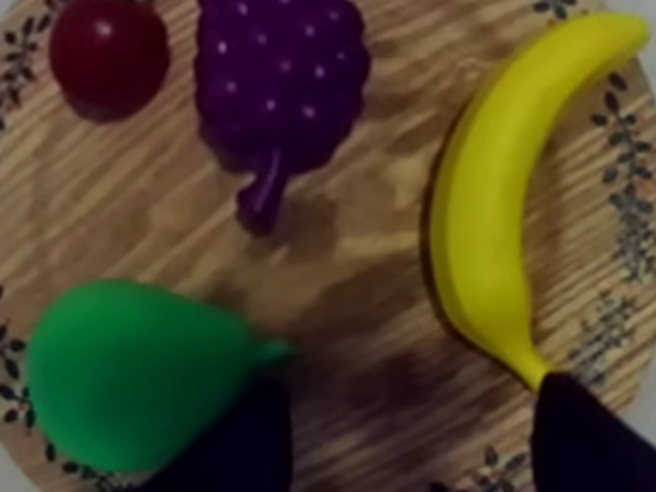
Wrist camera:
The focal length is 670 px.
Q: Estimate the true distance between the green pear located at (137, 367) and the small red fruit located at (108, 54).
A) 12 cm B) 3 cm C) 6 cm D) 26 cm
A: A)
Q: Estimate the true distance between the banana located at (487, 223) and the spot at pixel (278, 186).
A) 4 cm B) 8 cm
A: B)
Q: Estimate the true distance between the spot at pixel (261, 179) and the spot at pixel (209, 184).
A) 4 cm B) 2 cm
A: A)
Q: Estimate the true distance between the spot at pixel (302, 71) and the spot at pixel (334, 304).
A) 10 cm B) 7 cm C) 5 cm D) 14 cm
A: A)
